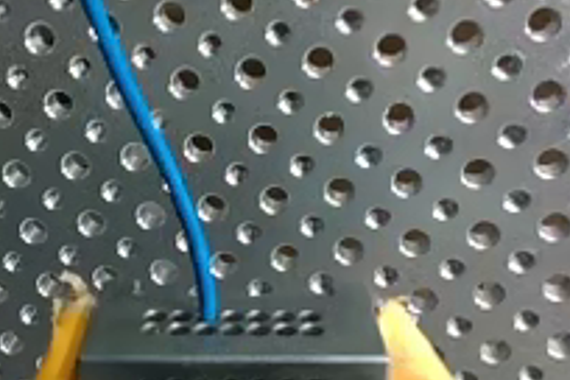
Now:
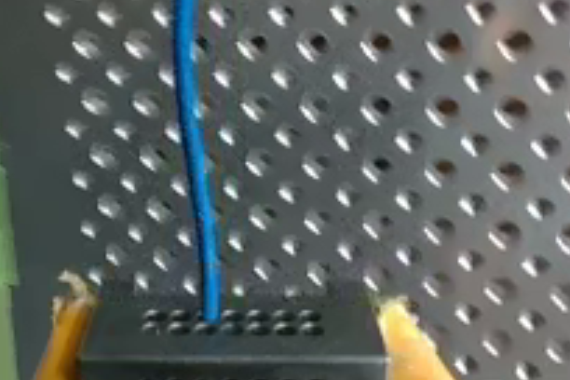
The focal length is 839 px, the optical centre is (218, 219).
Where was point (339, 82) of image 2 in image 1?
[86, 144]
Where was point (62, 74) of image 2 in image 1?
out of view
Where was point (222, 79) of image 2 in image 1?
out of view
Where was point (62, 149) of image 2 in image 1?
out of view
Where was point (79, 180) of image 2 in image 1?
out of view
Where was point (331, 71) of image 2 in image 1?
[75, 134]
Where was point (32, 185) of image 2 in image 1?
out of view
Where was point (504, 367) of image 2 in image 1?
out of view
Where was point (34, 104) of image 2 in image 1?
out of view
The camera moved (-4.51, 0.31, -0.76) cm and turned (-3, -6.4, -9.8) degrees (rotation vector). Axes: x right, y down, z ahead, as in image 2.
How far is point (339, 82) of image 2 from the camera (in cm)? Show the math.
Match in image 1: (86, 144)
Lens distortion: small
Corrected for the turn = (86, 144) rotated by (3, 6.4, 9.8) degrees = (198, 87)
Shift in x = 198 - 339 = -141 px
Pixels from centre = 198 - 218 = -20 px
Depth = (focal length * move right - pixels from centre * move ahead) / shift = (839 * (-4.51) - (-20) * (-0.76)) / (-141) = (-3783.89 - 15.2) / (-141) = -3799.09 / (-141) = 26.9 cm
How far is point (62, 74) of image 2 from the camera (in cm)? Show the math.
Match in image 1: out of view, so can't triangulate
Depth ~ 30.3 cm
